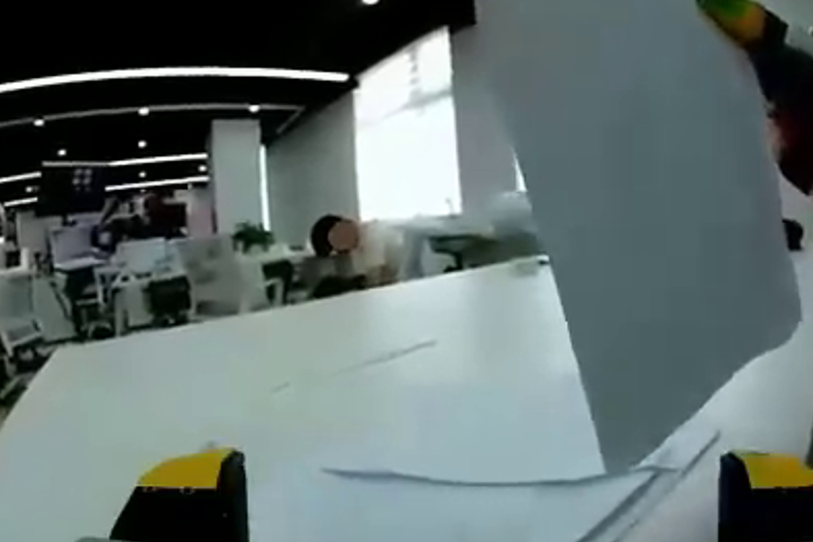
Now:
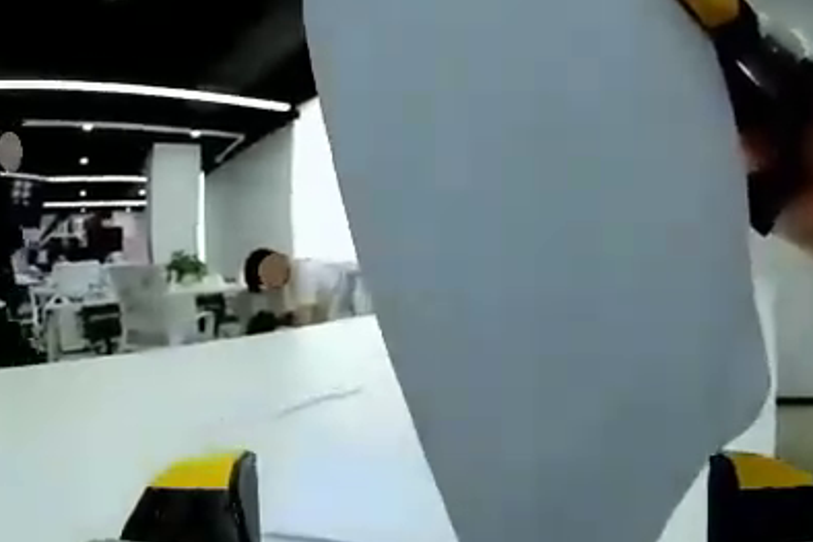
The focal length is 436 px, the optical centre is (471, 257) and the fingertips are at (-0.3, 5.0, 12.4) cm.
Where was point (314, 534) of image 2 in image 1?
[383, 470]
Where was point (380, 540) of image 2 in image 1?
[445, 475]
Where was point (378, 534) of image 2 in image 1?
[443, 470]
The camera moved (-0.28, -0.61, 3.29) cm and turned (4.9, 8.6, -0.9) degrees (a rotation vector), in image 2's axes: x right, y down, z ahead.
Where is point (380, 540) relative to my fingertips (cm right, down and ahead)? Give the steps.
In image 1: (445, 475)
Lens distortion: too large to triangulate
Depth ≈ 27.0 cm
Right of the camera ≈ -6.8 cm
Down from the camera ≈ 21.2 cm
Offset = (right, down, depth) - fingertips = (-6.8, 21.2, 27.0) - (-0.3, 5.0, 12.4) = (-6.5, 16.2, 14.6) cm
Between the fingers? no
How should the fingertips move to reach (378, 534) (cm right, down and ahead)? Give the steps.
In image 1: (443, 470)
Lens distortion: too large to triangulate
Depth ≈ 27.9 cm
Right of the camera ≈ -7.1 cm
Down from the camera ≈ 21.2 cm
Offset = (right, down, depth) - fingertips = (-7.1, 21.2, 27.9) - (-0.3, 5.0, 12.4) = (-6.8, 16.2, 15.5) cm
Between the fingers? no
